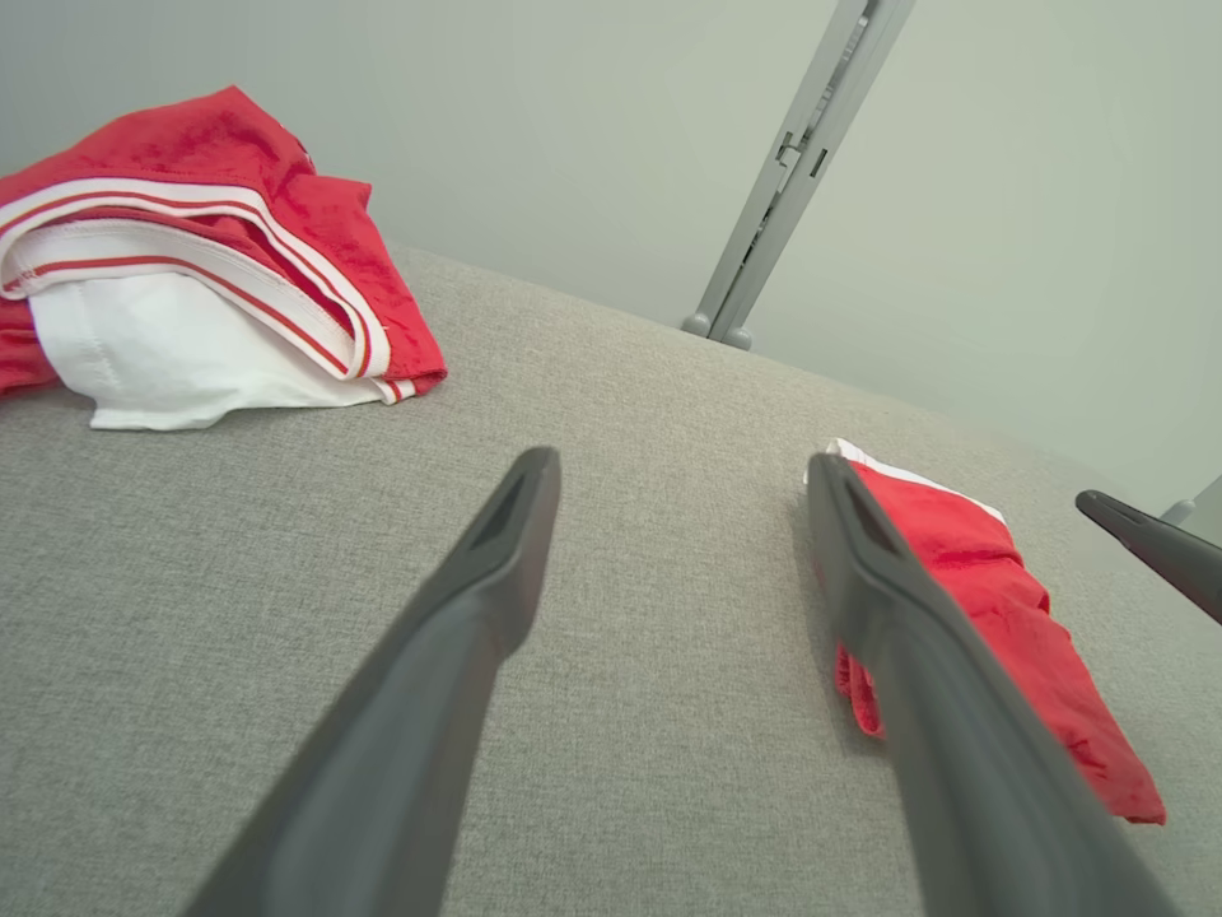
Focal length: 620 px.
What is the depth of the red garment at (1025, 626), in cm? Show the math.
Actual span ≈ 19.9 cm
Endpoints: (916, 482), (1164, 810)
Span in the image = √((1164 − 916)² + (810 − 482)²) = 411 px
Distance = focal length × actual span ÷ span in the image = 620 × 19.9 ÷ 411 = 30.0 cm
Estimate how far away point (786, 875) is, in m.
0.22
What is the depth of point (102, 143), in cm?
25.5
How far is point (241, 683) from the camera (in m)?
0.20
